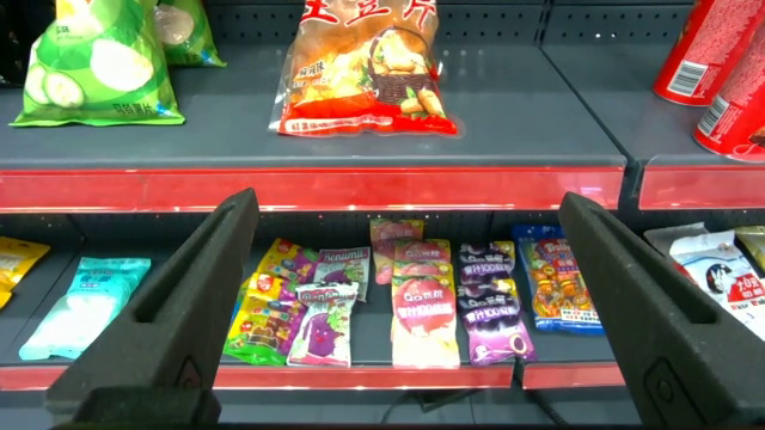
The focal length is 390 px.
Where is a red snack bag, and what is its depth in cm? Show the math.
Location: (363, 66)
Opposite edges: (283, 68), (436, 68)
Apparent size = 436 − 283 = 153 px
Actual size ≈ 15.6 cm
Distance = focal length × actual size ÷ apparent size = 390 × 15.6 ÷ 153 = 39.8 cm
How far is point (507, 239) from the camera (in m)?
0.821
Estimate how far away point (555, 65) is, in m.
0.523
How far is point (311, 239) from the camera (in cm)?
83.1
